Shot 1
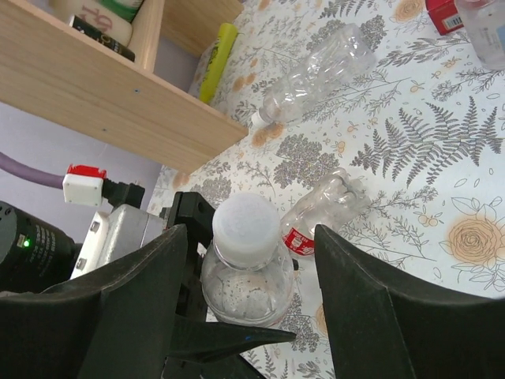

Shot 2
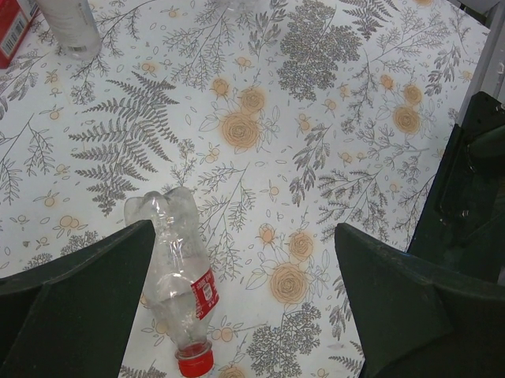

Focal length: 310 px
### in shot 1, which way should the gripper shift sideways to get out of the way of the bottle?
left

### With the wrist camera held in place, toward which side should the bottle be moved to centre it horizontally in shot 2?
right

